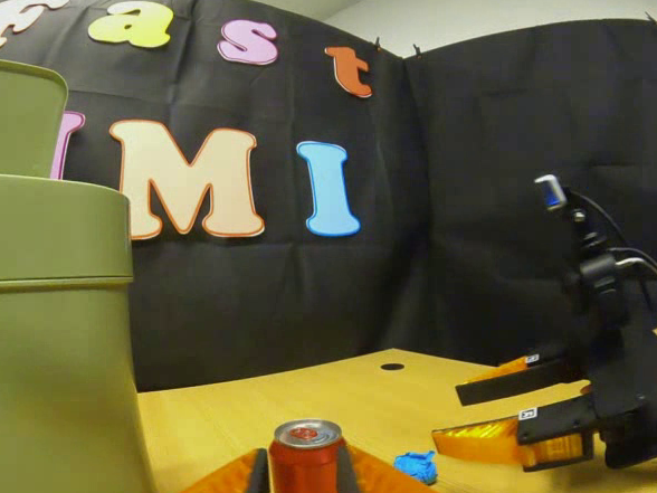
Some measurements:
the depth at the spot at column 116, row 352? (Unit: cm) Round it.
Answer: About 13cm.
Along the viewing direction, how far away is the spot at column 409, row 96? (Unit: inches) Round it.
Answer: About 49in.
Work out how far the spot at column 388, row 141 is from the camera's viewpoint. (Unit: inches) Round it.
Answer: About 43in.
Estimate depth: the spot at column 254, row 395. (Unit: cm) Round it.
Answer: About 59cm.
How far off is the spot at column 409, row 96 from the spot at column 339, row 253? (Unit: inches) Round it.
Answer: About 32in.
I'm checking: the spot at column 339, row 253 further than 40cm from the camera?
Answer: Yes.
